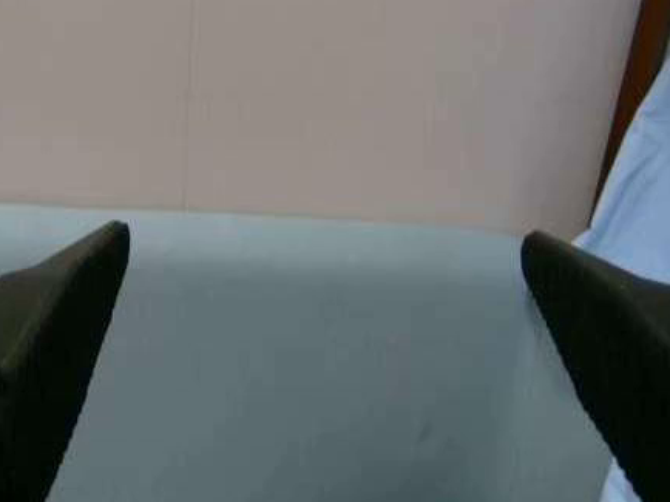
Let me know the depth of the point at (99,149).
A: 35.0 cm
B: 138.4 cm
C: 69.6 cm
C
How much distance lies between the point at (99,149) and the point at (483,76), point to point?
A: 61.6 cm
B: 123.5 cm
A
i need the depth for the point at (508,390)
A: 54.9 cm
B: 86.4 cm
B
What is the direct line distance between the point at (76,226) and the point at (227,121)?
A: 24.4 cm
B: 14.5 cm
A
am i right that the point at (483,76) is further from camera than the point at (227,121)
A: No
B: Yes
B
depth of the point at (646,430)
A: 5.2 cm
B: 9.7 cm
B
What is the distance between the camera and the point at (252,371)?
A: 229.1 cm
B: 127.1 cm
C: 70.5 cm
D: 413.1 cm
C
